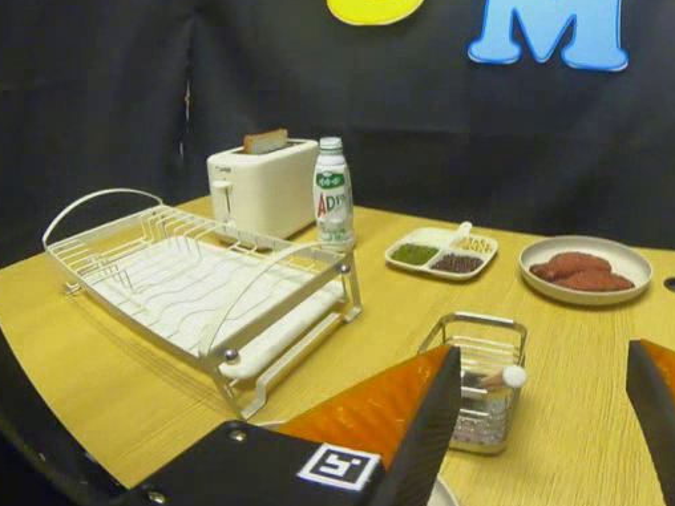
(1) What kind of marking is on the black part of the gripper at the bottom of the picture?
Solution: It has a square black-and-white marker on it, like a simple printed code.
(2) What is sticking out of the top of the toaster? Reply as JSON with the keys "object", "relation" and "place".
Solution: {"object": "slice of bread", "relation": "in", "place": "toaster"}
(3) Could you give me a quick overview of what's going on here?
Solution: A gripper with orange pads is over a light wood-look table set with kitchen things. There is a white wire dish rack, a toaster, a bottle, a small wire basket and dishes of food. A dark cloth hangs behind the table, with bright cut-out shapes on it.
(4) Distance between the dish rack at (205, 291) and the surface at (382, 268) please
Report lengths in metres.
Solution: 0.272 m
